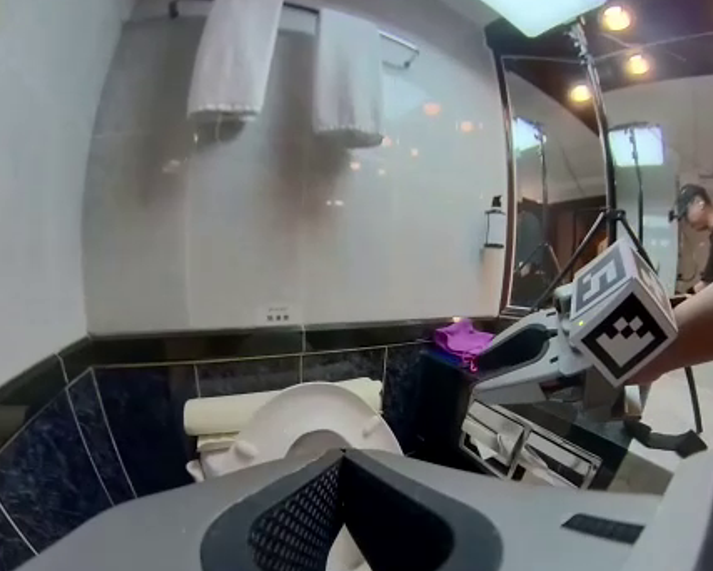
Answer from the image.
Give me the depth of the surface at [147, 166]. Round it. about 39 cm
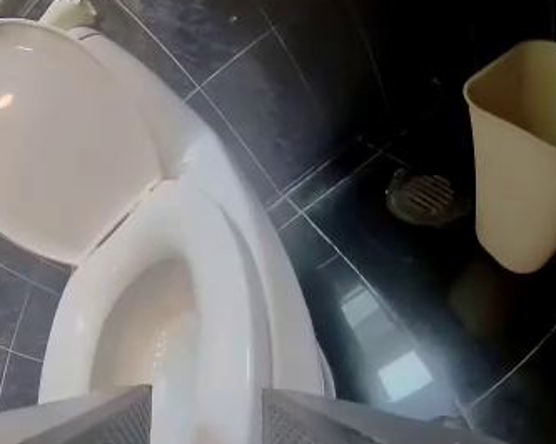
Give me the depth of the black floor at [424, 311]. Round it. about 46 cm
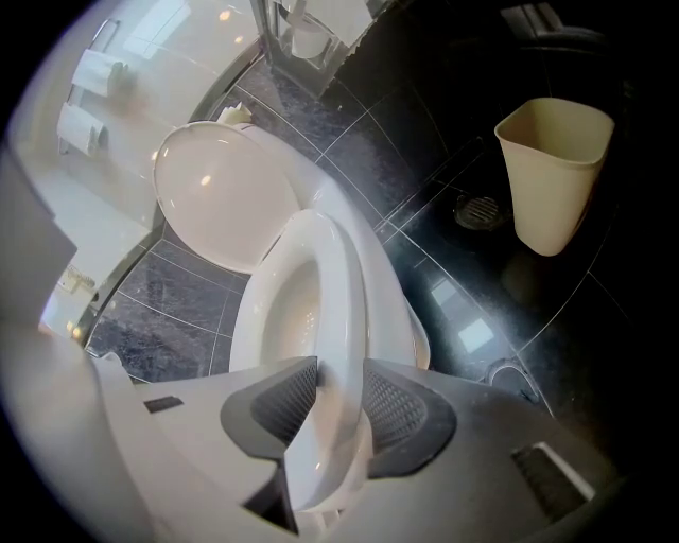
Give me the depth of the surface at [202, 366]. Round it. about 39 cm
